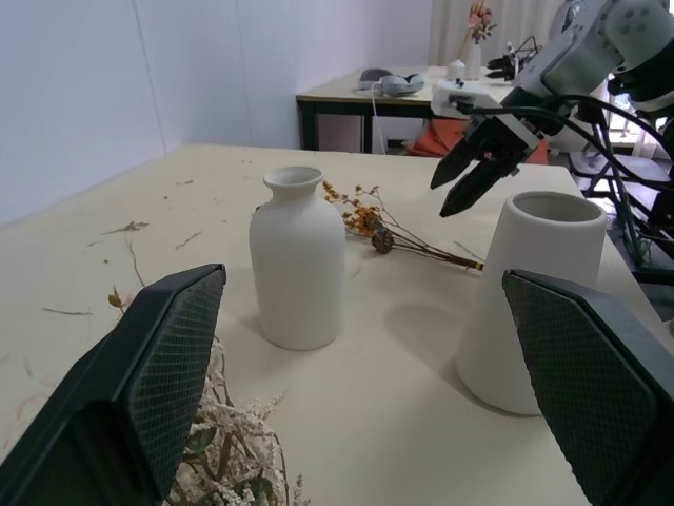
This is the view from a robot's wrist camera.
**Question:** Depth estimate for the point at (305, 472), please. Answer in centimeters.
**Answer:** Approx. 24.5 cm.

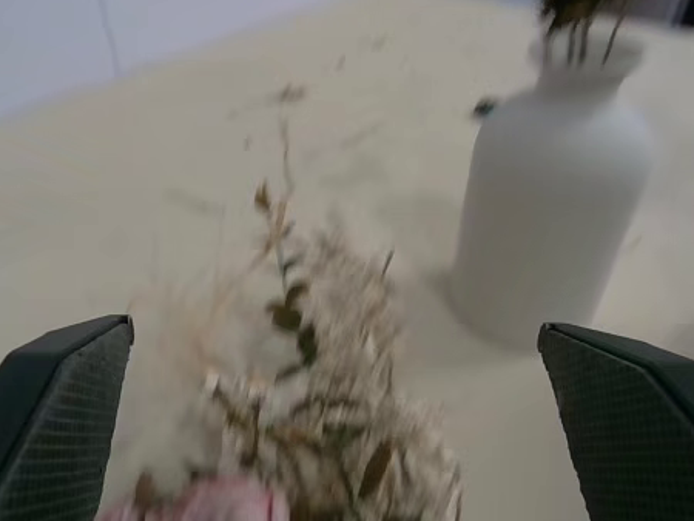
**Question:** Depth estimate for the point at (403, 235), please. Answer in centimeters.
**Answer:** Approx. 39.6 cm.

